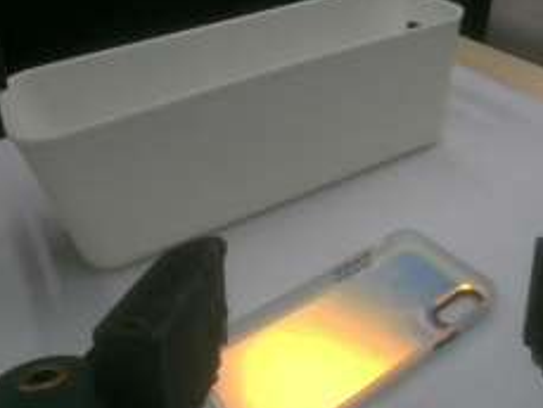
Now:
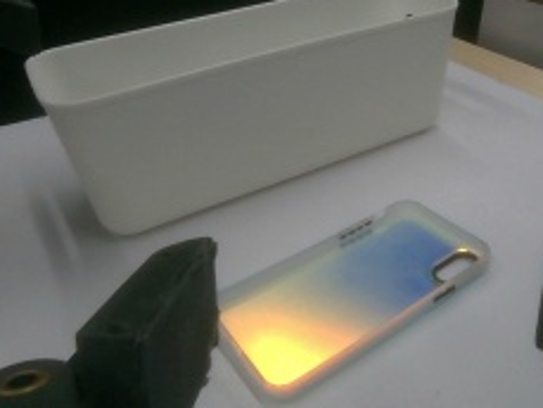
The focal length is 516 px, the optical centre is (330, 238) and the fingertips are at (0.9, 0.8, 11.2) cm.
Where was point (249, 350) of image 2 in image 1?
out of view
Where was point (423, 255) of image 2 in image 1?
[423, 292]
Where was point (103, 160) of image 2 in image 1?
[78, 194]
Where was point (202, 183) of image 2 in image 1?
[188, 213]
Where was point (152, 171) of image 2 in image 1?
[133, 204]
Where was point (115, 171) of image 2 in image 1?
[91, 206]
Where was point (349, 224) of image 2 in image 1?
[345, 256]
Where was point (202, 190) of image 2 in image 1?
[188, 220]
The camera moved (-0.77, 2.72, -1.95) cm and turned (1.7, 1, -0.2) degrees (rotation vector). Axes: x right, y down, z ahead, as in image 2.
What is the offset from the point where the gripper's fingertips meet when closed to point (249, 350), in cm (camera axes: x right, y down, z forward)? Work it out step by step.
In image 1: out of view, so can't triangulate
Estimated depth: about 24.5 cm
Right of the camera = (x - centre x) * depth / focal length = (249 - 330) * 24.5 / 516 = -3.8 cm
Down from the camera = (y - centre y) * depth / focal length = (350 - 238) * 24.5 / 516 = 5.3 cm
From the fingertips = (right, down, depth) - fingertips = (-3.8, 5.3, 24.5) - (0.9, 0.8, 11.2) = (-4.7, 4.5, 13.3) cm
Between the fingers? no
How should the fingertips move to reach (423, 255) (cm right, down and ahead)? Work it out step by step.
In image 1: (423, 292)
Lens distortion: small
Without the rotation = (423, 292) rotated by (-1.7, -1, 0.2) degrees = (414, 308)
Parallax in y = 308 - 255 = 53 px
Pixels from centre = 308 - 238 = 70 px
Depth = (focal length * move down - pixels from centre * move ahead) / parallax = (516 * 2.72 - 70 * (-1.95)) / 53 = (1403.52 - (-136.5)) / 53 = 1540.02 / 53 = 29.1 cm
Right of the camera = (x - centre x) * depth / focal length = (423 - 330) * 29.1 / 516 = 5.2 cm
Down from the camera = (y - centre y) * depth / focal length = (255 - 238) * 29.1 / 516 = 1.0 cm
From the fingertips = (right, down, depth) - fingertips = (5.2, 1.0, 29.1) - (0.9, 0.8, 11.2) = (4.3, 0.2, 17.9) cm
Between the fingers? no
